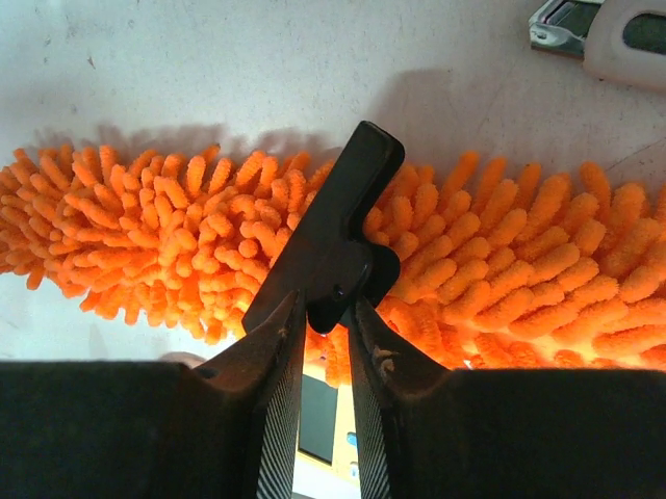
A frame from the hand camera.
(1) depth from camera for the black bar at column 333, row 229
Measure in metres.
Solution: 0.143 m
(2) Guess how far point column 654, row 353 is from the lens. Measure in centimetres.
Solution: 12.5 cm
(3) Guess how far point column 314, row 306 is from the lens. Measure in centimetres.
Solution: 14.6 cm
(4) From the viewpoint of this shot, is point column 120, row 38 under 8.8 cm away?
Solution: No
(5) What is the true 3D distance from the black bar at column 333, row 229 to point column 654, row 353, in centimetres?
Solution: 10.7 cm
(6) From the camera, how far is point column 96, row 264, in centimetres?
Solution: 20.8 cm
